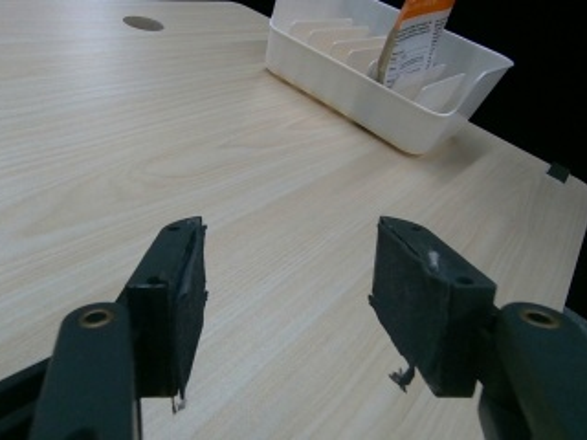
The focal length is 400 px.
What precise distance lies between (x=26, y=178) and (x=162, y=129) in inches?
4.46

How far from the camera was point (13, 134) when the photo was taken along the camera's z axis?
25.4 centimetres

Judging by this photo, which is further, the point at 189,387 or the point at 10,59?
the point at 10,59

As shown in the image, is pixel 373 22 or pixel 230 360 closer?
pixel 230 360

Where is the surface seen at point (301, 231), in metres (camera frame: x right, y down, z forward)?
(0.005, 0.008, 0.272)

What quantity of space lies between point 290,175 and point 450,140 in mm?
248

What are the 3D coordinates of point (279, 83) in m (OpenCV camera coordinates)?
(-0.017, -0.159, 0.464)

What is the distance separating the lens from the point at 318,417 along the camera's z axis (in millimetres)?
179

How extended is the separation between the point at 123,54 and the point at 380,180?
291 millimetres

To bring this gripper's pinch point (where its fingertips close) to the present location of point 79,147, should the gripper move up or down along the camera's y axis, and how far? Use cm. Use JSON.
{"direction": "up", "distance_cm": 5.8}

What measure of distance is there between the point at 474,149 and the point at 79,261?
437 mm

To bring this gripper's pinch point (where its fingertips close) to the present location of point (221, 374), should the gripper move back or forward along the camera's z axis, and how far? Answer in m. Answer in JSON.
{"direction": "forward", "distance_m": 0.065}

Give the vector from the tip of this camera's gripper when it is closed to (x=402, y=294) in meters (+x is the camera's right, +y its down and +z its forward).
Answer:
(0.024, 0.009, -0.024)

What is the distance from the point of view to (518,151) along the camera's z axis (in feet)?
1.683

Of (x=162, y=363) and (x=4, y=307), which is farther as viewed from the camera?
(x=4, y=307)

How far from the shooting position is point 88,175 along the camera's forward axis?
24.8 cm

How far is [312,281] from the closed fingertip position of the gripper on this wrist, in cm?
13.1

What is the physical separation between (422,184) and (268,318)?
0.226 m

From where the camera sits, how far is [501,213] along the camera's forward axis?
37.9 centimetres

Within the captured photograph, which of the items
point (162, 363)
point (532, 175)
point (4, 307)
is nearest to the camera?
point (162, 363)

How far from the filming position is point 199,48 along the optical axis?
475 mm

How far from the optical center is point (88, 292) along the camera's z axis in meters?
0.187

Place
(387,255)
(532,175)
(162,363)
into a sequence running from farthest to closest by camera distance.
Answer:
(532,175)
(387,255)
(162,363)

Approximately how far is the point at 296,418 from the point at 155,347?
0.126m

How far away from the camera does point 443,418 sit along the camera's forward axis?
0.199 meters

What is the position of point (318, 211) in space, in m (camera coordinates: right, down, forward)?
(0.017, -0.006, 0.296)

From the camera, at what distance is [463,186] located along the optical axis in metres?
0.398
